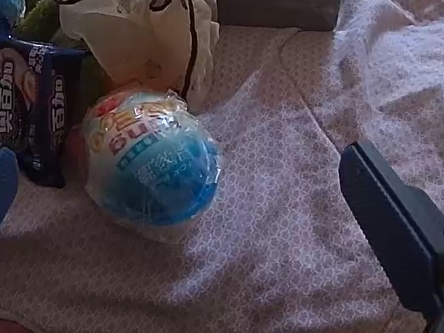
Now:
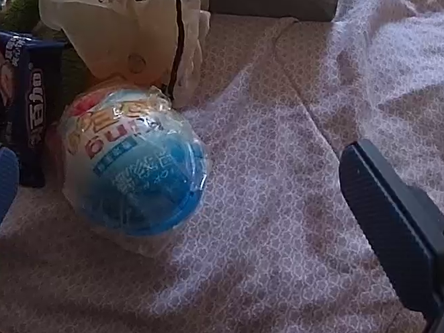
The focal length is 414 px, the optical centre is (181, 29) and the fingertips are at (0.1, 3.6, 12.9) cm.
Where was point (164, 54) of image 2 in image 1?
[178, 61]
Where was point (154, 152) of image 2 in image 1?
[173, 147]
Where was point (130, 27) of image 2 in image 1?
[147, 36]
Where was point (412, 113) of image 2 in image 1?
[410, 114]
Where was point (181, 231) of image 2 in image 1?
[197, 224]
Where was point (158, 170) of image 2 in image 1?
[177, 164]
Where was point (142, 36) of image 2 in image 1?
[158, 44]
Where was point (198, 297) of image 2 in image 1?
[213, 285]
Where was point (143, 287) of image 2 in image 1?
[161, 277]
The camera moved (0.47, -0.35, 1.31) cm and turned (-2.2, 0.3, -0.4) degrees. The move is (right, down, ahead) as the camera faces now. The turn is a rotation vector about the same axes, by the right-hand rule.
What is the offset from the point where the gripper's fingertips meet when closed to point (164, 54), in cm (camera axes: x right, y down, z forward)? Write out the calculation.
In image 1: (178, 61)
Lens distortion: small
Corrected for the turn = (178, 61) rotated by (2.2, -0.3, 0.4) degrees = (176, 45)
Parallax in x = 176 − 164 = 12 px
Pixels from centre = 176 − 181 = -5 px
Depth = (focal length × move right − pixels from centre × move ahead) ÷ parallax = (414 × 0.47 − (-5) × 1.31) ÷ 12 = (194.58 − (-6.55)) ÷ 12 = 201.13 ÷ 12 = 16.8 cm
Right of the camera = (x − centre x) × depth ÷ focal length = (164 − 181) × 16.8 ÷ 414 = -0.7 cm
Down from the camera = (y − centre y) × depth ÷ focal length = (54 − 29) × 16.8 ÷ 414 = 1.0 cm
Offset = (right, down, depth) − fingertips = (-0.7, 1.0, 16.8) − (0.1, 3.6, 12.9) = (-0.8, -2.6, 3.9) cm
Between the fingers? no
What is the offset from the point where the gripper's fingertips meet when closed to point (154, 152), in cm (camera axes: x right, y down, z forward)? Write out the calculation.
In image 1: (173, 147)
Lens distortion: small
Corrected for the turn = (173, 147) rotated by (2.2, -0.3, 0.4) degrees = (170, 130)
Parallax in y = 130 − 152 = -22 px
Pixels from centre = 130 − 29 = 101 px
Depth = (focal length × move down − pixels from centre × move ahead) ÷ parallax = (414 × (-0.35) − 101 × 1.31) ÷ (-22) = (-144.9 − 132.31) ÷ (-22) = -277.21 ÷ (-22) = 12.6 cm
Right of the camera ≈ -0.9 cm
Down from the camera ≈ 3.9 cm
Offset = (right, down, depth) − fingertips = (-0.9, 3.9, 12.6) − (0.1, 3.6, 12.9) = (-1.0, 0.3, -0.3) cm
Between the fingers? yes
